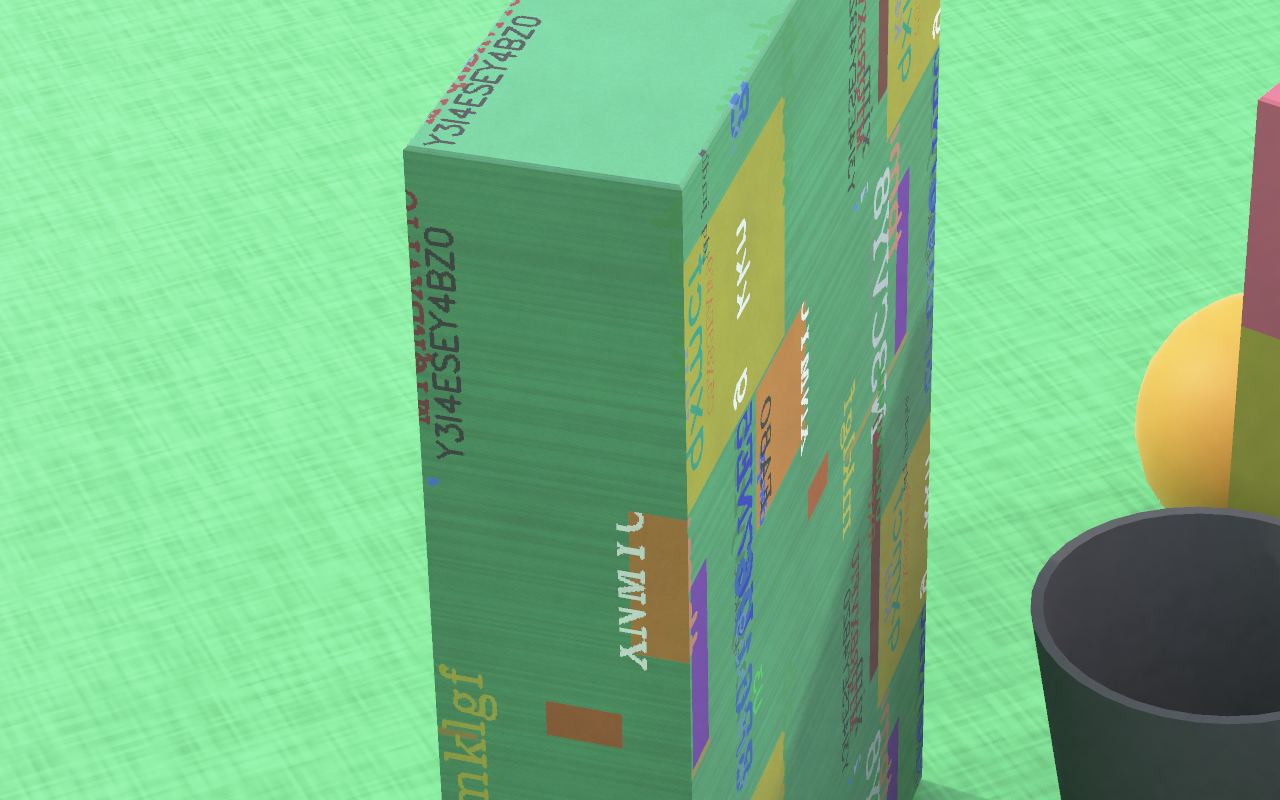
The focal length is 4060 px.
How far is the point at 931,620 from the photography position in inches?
43.82

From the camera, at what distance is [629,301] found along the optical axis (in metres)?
0.76

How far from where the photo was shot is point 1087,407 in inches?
47.21

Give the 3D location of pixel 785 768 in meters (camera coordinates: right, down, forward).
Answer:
(0.032, 0.081, 0.897)

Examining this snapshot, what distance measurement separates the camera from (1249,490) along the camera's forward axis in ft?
3.38

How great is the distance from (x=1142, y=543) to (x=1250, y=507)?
0.118 ft

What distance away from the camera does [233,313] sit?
4.107 ft

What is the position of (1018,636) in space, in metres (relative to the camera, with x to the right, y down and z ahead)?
(0.103, 0.064, 1.106)

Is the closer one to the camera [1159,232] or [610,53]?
[610,53]

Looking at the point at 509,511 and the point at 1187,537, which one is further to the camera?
the point at 1187,537

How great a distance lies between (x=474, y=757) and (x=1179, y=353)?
0.34 metres

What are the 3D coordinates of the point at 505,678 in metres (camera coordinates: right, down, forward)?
(-0.027, 0.056, 0.816)

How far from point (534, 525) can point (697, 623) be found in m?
0.04

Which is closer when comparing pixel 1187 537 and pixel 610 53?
pixel 610 53

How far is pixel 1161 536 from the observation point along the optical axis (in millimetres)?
1015

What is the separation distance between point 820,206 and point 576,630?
0.356 feet

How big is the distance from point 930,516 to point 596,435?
0.39m

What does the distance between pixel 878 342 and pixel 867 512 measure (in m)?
0.04

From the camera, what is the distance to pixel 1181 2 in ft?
4.62

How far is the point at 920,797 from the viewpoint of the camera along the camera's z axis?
3.444 feet

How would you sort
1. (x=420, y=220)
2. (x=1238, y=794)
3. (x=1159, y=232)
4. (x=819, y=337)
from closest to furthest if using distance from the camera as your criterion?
(x=420, y=220)
(x=819, y=337)
(x=1238, y=794)
(x=1159, y=232)

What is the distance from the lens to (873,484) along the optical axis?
0.94 metres

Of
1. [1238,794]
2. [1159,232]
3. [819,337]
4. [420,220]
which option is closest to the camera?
[420,220]
